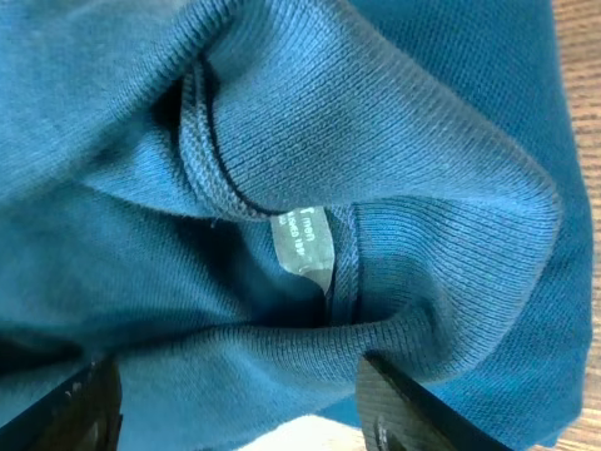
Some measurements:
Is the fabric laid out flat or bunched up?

Bunched up in loose folds

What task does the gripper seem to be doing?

It seems to be handling a piece of blue clothing or cloth, perhaps to fold or pick it up.

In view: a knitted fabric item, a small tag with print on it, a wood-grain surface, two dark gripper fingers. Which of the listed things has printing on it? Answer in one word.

Tag

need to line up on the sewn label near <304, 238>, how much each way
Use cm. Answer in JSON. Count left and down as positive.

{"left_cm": -1.6, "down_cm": -1.9}

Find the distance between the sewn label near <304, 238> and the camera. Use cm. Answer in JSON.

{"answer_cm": 11.6}

